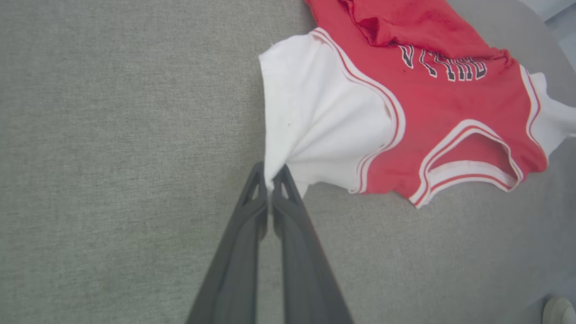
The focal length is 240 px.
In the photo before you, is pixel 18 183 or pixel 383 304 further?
pixel 383 304

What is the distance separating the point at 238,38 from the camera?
8.42 inches

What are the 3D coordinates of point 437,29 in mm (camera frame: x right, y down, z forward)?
(189, -168, 289)

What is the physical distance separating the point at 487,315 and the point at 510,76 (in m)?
0.29

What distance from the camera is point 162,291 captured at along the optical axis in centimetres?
15.5

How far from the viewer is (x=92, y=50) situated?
0.17 metres

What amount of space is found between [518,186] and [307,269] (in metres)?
0.34

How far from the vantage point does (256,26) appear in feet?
0.73

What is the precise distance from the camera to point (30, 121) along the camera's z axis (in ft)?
0.50

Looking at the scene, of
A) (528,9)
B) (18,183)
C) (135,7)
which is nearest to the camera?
(18,183)

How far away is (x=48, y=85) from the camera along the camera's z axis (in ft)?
0.53

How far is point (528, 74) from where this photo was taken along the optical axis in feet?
1.02

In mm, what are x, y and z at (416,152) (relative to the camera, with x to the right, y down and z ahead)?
(119, -9, 220)

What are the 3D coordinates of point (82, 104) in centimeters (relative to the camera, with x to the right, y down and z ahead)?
(-15.3, -4.3, 16.3)

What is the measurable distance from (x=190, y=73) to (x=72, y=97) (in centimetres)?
8.8

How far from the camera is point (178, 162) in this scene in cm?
17.2

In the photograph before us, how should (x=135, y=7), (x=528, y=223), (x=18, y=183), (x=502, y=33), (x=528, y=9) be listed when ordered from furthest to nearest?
(x=528, y=9) > (x=502, y=33) > (x=528, y=223) > (x=135, y=7) > (x=18, y=183)

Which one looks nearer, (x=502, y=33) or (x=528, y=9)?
(x=502, y=33)

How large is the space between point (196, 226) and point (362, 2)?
0.935 ft

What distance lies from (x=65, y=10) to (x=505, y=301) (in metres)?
0.51

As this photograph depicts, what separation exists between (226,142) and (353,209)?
0.12 meters

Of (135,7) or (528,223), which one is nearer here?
(135,7)

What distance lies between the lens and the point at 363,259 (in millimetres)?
202
